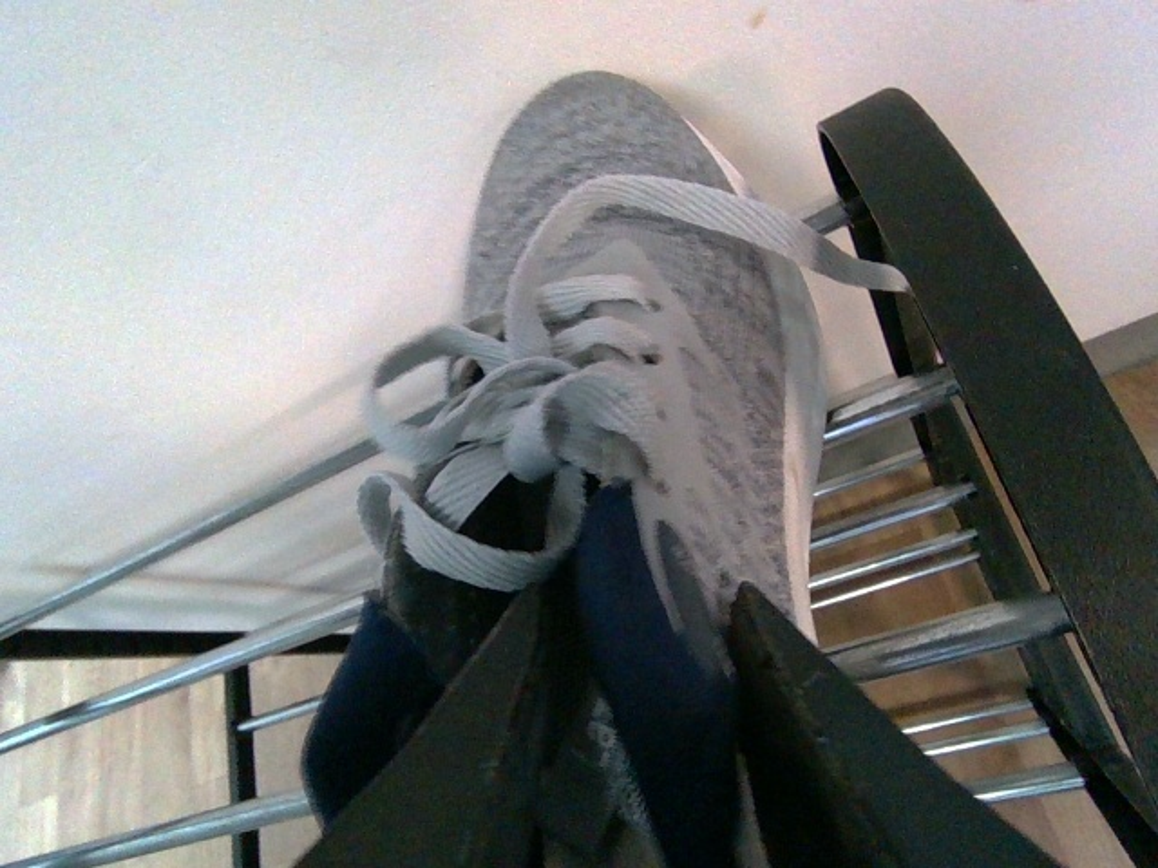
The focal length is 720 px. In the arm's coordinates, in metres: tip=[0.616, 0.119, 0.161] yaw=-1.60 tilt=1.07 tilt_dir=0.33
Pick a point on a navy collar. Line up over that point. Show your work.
Navy collar: pixel (616, 595)
Spot straight below the gripper: (636, 604)
Gap right in the image: about 0.007 m, after correcting for the viewing angle (in raw pixels, the point is left of the landing spot)
Gap up in the image: about -0.004 m
Image right, in the arm's axes = (cos(yaw), sin(yaw)) = (cos(-1.60), sin(-1.60)) = (-0.029, -1.000)
Image up, in the arm's axes = (-sin(yaw), cos(yaw)) = (1.000, -0.029)
Move = gap right * image right + gap up * image up = 0.007 * (-0.029, -1.000) + (-0.004) * (1.000, -0.029) = (-0.004, -0.007) m
Target = tip + move = (0.616, 0.119) + (-0.004, -0.007) = (0.612, 0.112) m
Length of the move = sqrt((-0.004)^2 + (-0.007)^2) = 0.008 m
Lined up before moving (within 0.02 m)? 0.008 < 0.02, so yes
